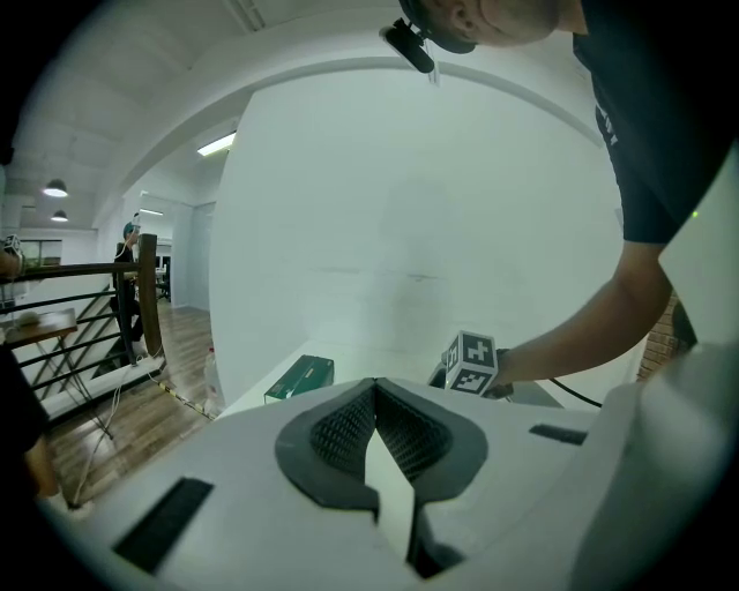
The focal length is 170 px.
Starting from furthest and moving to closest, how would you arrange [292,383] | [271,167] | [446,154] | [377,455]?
[271,167] → [446,154] → [292,383] → [377,455]

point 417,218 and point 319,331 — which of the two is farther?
point 319,331

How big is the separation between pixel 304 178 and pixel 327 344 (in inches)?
26.57

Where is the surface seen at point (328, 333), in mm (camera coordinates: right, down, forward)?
(-164, 151, 658)

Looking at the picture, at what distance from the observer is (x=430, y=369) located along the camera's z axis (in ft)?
1.741

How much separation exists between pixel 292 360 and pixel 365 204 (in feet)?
1.926

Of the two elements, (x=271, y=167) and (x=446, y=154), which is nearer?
(x=446, y=154)

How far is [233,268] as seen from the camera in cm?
67.9

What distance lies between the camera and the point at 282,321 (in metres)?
0.677

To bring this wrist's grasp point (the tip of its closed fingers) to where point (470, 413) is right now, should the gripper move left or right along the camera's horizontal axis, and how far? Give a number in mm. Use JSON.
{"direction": "right", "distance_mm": 32}

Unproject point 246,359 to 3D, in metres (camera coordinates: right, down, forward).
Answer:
(-0.611, 0.322, 0.723)

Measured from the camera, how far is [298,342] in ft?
2.223

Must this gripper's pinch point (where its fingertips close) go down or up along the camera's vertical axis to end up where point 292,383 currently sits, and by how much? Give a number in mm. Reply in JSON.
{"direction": "down", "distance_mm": 109}

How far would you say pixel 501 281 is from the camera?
0.575 meters

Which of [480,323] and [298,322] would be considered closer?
[480,323]

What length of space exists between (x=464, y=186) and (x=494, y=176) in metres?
0.158

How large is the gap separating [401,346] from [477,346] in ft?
1.331

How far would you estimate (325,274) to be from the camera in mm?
638

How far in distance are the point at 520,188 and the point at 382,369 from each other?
0.890 metres

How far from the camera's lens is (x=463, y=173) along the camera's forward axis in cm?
54.6

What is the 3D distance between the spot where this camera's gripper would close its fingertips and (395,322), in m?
0.526

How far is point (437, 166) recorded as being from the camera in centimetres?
55.4

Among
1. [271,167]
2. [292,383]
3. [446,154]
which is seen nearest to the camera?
[292,383]

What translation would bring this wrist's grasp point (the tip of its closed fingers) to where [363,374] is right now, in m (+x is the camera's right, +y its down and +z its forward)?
(-0.030, 0.178, 0.363)

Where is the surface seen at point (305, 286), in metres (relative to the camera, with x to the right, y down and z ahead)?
(-0.253, -0.029, 0.651)

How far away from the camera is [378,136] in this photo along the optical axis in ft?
1.837

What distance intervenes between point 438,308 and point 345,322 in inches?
13.58
